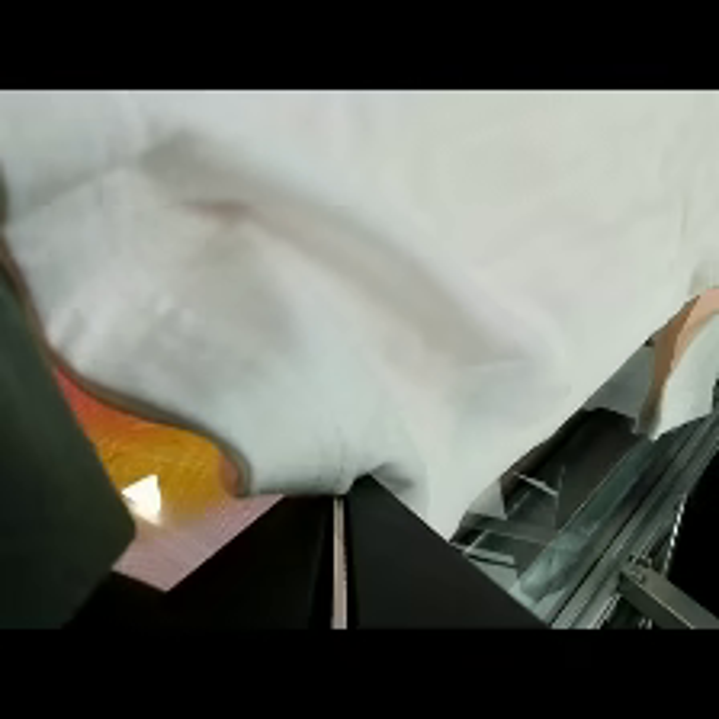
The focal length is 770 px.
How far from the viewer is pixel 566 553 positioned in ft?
1.497

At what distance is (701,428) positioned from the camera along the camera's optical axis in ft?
2.175

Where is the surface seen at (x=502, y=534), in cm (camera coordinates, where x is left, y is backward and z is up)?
(-8.7, -40.0, -8.4)

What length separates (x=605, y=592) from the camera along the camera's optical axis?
1.680ft

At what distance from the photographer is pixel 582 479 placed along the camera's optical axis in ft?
1.497

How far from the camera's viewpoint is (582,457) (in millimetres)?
466

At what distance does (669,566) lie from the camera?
65.2 cm

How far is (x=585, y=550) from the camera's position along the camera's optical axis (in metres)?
0.497

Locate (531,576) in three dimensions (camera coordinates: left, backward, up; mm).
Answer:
(-105, -411, -109)

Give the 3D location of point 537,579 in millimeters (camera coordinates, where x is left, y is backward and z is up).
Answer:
(-112, -426, -115)

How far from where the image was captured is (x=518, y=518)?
0.411 m

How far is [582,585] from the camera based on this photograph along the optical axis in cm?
50.7
